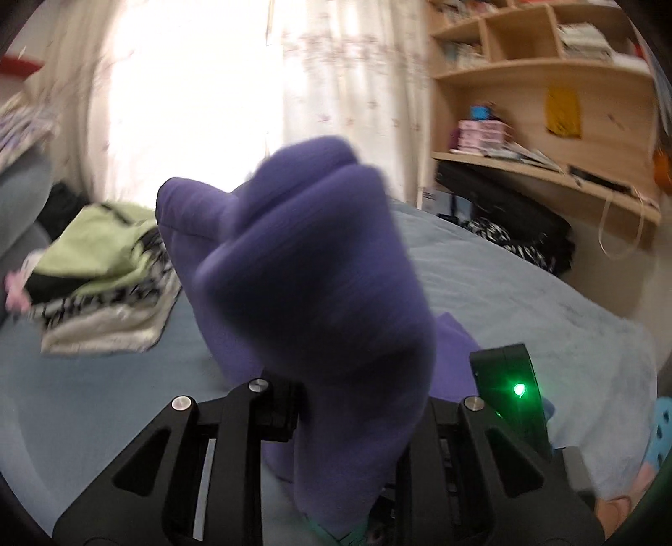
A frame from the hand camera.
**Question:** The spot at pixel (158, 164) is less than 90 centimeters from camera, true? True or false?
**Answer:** false

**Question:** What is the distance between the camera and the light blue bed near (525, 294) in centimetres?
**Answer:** 51.0 centimeters

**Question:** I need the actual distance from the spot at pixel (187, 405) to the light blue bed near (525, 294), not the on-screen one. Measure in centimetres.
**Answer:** 68.8 centimeters

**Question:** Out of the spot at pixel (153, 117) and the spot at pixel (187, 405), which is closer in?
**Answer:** the spot at pixel (187, 405)

